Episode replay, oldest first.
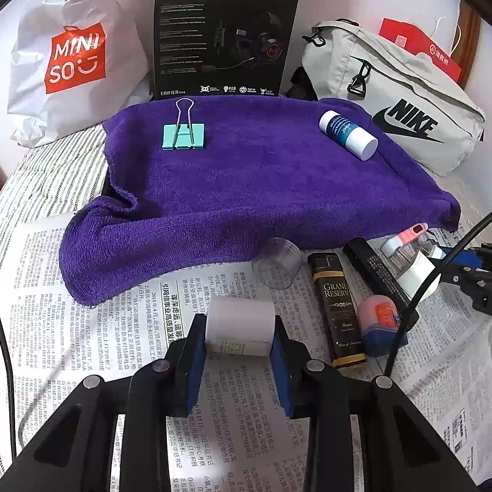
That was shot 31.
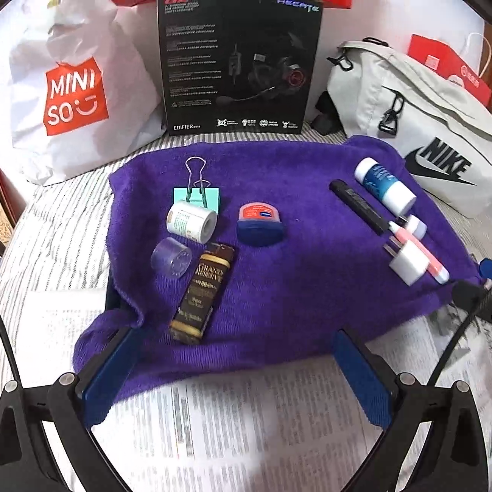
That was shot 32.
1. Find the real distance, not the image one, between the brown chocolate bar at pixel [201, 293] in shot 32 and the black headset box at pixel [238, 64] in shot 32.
11.4 in
